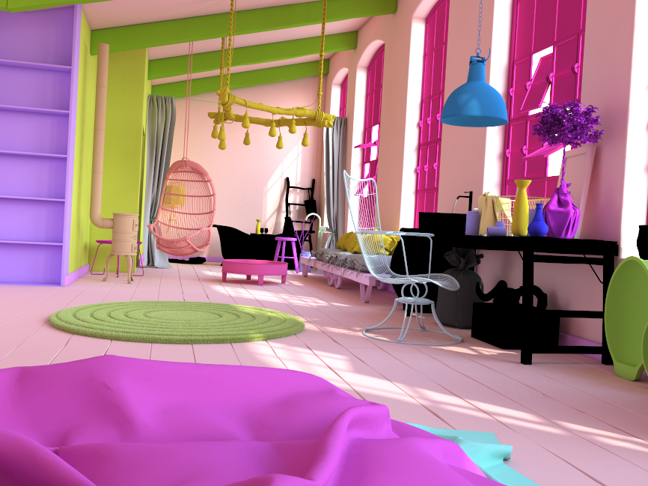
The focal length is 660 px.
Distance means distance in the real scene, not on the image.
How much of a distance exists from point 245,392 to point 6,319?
3.96 metres

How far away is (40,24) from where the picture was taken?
284 inches

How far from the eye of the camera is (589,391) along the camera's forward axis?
354 cm

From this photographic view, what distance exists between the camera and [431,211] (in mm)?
8165

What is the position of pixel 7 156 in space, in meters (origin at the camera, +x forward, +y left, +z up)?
(7.20, 3.41, 0.93)

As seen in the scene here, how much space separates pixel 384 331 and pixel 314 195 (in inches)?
324

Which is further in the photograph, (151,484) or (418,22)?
(418,22)

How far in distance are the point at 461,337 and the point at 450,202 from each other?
2262mm

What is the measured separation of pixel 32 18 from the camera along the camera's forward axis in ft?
23.6

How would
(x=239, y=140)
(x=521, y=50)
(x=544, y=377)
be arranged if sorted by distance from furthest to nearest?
(x=239, y=140) > (x=521, y=50) > (x=544, y=377)

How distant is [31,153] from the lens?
704 centimetres

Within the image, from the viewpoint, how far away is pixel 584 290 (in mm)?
4722

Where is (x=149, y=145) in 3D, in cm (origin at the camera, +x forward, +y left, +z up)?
(1072, 281, 157)

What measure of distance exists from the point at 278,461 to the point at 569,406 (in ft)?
7.82

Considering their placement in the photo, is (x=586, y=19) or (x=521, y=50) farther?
(x=521, y=50)

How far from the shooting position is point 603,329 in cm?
437

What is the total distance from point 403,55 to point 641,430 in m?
6.82

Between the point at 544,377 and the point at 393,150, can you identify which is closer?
the point at 544,377

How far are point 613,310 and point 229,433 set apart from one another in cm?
342

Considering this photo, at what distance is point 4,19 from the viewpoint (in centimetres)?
714

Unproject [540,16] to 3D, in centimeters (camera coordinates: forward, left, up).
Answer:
(590, -194, 202)

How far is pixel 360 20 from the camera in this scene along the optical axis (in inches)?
412

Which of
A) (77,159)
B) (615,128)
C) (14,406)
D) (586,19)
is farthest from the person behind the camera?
(77,159)
